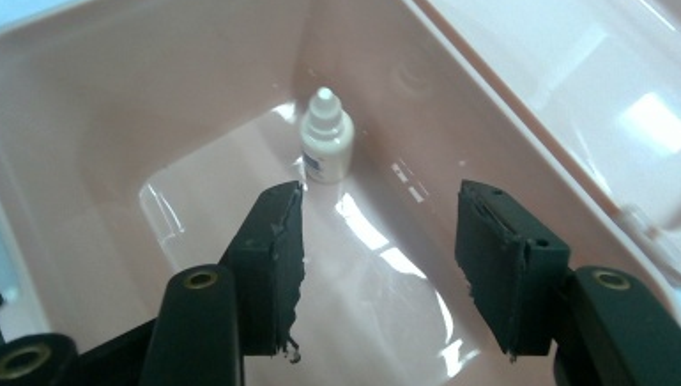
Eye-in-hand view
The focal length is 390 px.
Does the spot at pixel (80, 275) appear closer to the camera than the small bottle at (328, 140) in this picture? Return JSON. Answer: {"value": true}
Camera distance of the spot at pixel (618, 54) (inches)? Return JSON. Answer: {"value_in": 8}
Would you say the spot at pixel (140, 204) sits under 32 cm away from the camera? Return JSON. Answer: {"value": true}
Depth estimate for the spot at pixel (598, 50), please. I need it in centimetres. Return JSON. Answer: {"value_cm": 20}
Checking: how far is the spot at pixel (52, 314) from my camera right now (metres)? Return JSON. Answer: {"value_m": 0.11}
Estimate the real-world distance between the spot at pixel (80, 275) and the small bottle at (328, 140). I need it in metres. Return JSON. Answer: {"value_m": 0.12}
